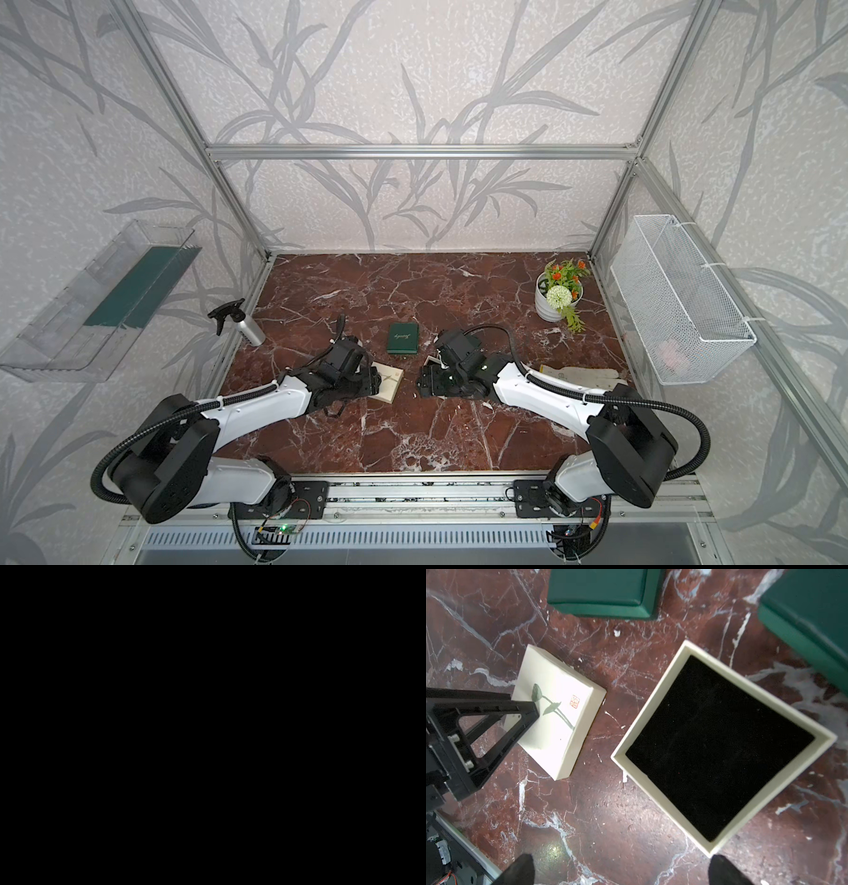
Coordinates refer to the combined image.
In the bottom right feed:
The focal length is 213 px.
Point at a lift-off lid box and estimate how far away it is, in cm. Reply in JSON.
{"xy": [713, 748], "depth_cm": 13.4}
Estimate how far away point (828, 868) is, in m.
0.123
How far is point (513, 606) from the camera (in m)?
0.240
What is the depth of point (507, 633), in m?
0.248
